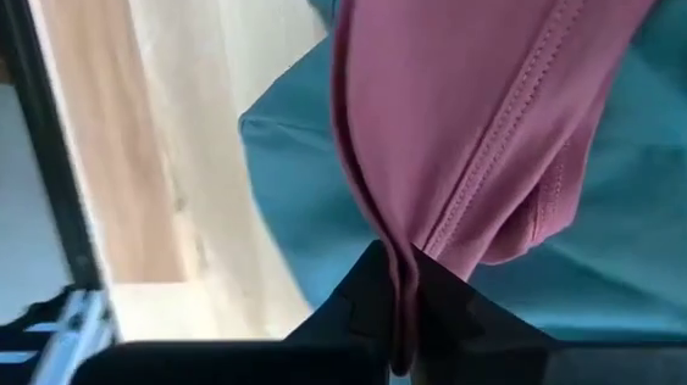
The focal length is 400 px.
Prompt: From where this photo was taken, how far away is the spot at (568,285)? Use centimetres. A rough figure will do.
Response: Maybe 16 centimetres.

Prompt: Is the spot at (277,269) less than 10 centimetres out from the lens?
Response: No.

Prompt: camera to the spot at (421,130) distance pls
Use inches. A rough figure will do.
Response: Somewhere near 5 inches.

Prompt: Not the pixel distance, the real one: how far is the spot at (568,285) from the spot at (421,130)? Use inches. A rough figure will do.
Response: Straight line: 4 inches.

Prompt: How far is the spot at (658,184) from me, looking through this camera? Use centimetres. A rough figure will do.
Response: That's 15 centimetres.

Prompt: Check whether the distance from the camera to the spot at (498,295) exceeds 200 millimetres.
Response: No.

